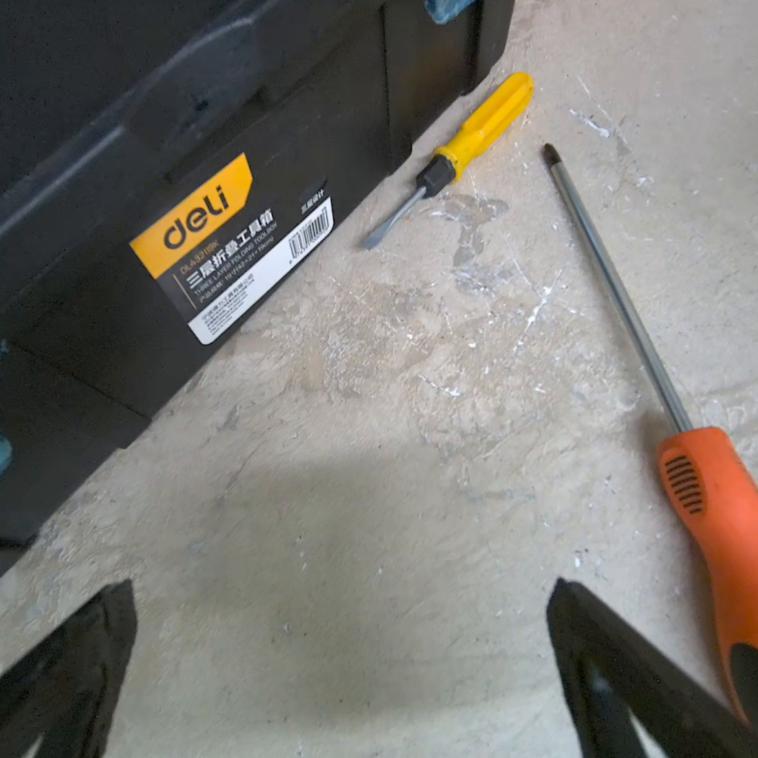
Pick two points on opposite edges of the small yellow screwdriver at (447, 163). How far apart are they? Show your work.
Real span ≈ 12.6 cm
Edges: (366, 248), (531, 77)
Apparent span = √((531 − 366)² + (248 − 77)²) = 238 px
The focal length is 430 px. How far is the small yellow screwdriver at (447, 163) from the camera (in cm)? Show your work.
Distance from the camera = focal length × real span ÷ apparent span = 430 × 12.6 ÷ 238 = 22.8 cm
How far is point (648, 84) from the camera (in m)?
0.23
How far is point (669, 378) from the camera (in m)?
0.17
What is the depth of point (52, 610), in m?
0.18
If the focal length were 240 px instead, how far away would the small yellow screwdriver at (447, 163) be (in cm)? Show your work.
Distance from the camera = focal length × real span ÷ apparent span = 240 × 12.6 ÷ 238 = 12.7 cm
